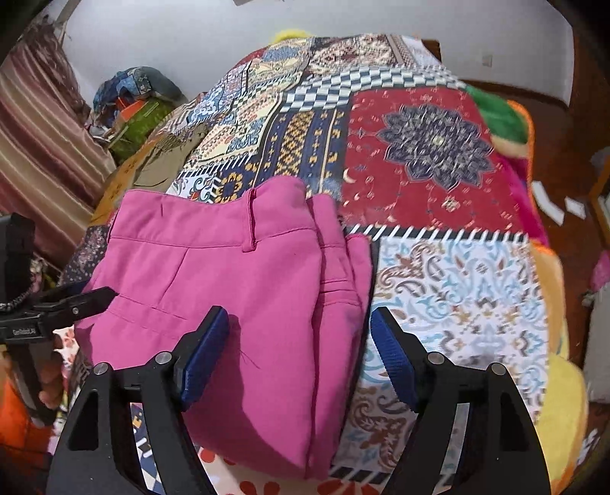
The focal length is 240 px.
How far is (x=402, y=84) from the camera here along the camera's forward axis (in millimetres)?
223

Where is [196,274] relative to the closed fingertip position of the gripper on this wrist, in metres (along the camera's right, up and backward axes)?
(-0.064, 0.023, -0.006)

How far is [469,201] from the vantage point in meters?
0.148

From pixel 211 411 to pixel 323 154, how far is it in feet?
0.694

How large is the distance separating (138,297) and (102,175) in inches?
73.31

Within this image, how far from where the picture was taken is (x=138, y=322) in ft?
0.392

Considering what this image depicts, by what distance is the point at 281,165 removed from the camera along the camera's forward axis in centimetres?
21.7

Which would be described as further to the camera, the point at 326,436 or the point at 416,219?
the point at 416,219

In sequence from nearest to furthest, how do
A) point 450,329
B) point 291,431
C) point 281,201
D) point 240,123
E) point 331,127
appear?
point 291,431 < point 450,329 < point 281,201 < point 331,127 < point 240,123

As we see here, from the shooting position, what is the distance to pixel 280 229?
0.134 metres

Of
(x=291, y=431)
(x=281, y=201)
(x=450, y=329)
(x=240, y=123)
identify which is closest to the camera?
(x=291, y=431)

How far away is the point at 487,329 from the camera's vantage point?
96mm

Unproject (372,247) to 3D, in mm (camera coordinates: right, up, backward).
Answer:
(52, 3, -160)

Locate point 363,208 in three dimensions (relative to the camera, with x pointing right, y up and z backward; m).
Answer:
(0.050, 0.034, -0.175)

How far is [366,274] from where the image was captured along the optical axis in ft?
0.458

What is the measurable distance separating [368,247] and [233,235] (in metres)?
0.088

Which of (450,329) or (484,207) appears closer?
(450,329)

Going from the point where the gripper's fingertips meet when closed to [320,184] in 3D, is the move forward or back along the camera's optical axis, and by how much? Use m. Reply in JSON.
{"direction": "forward", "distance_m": 0.065}

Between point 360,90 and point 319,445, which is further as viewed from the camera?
point 360,90

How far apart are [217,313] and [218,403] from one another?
0.140ft

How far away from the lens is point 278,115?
253 mm

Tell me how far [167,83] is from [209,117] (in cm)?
129.4

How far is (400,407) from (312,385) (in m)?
0.053

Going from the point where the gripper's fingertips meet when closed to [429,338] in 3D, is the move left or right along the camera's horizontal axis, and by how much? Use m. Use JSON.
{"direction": "right", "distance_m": 0.071}

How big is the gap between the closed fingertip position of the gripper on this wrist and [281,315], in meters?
0.024

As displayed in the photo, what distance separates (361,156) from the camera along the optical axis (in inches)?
7.64

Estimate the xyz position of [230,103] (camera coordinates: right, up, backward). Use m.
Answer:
(-0.171, 0.377, -0.492)
